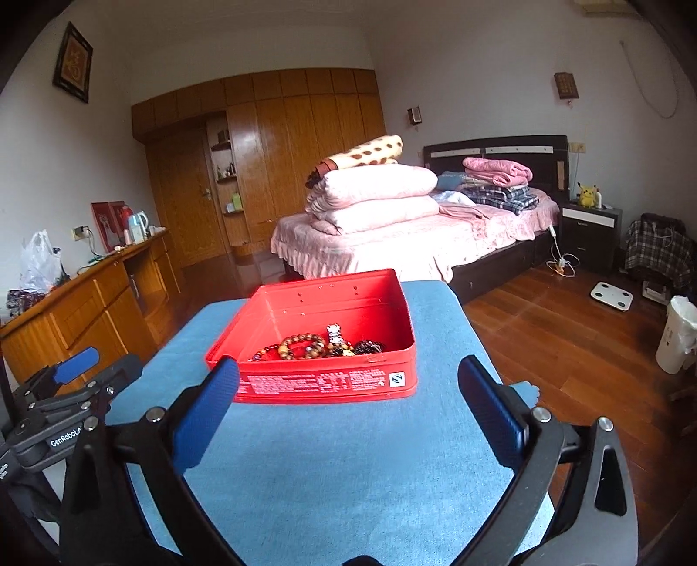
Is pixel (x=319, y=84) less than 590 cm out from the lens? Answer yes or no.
yes
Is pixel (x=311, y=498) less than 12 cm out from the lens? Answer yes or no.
no
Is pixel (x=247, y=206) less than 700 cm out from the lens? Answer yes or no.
yes
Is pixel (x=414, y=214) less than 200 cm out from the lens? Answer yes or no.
yes
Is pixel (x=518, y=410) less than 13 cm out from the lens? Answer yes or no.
yes
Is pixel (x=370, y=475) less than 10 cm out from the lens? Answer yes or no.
no
